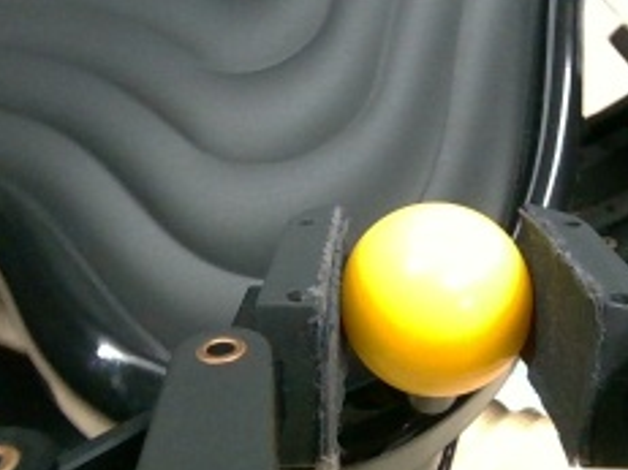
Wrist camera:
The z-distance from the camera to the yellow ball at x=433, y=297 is 86 mm.
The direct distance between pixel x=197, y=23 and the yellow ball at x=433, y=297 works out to 135 mm.
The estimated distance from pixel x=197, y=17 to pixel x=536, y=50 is 104 mm.
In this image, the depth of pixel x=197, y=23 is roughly 185 mm.
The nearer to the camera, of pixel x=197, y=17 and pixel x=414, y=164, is pixel x=414, y=164.
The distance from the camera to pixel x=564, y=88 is 152 mm.
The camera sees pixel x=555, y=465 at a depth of 208 mm.
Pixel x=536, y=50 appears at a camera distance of 163 mm.
